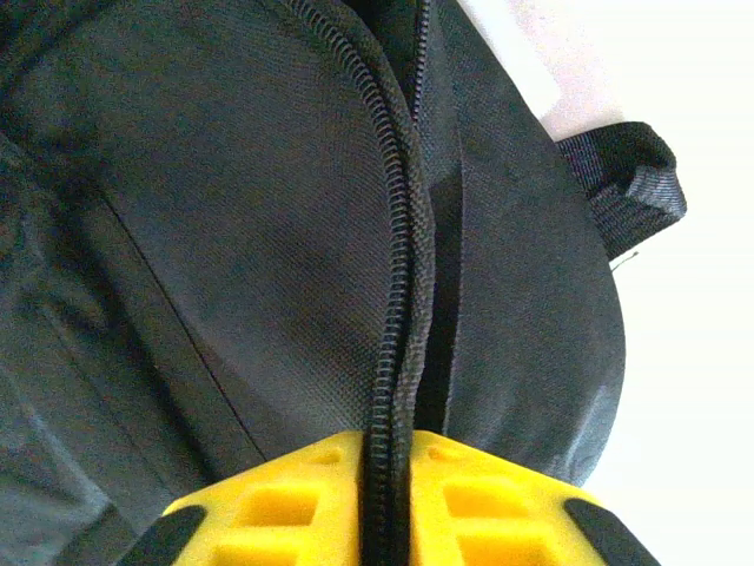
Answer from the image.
From the camera, how far is the bag?
Options: 168 mm | 328 mm
Answer:
168 mm
What is the true 3D distance from the black fabric at (621, 162) to the bag at (297, 223)?
Options: 225 mm | 117 mm
Answer:
117 mm
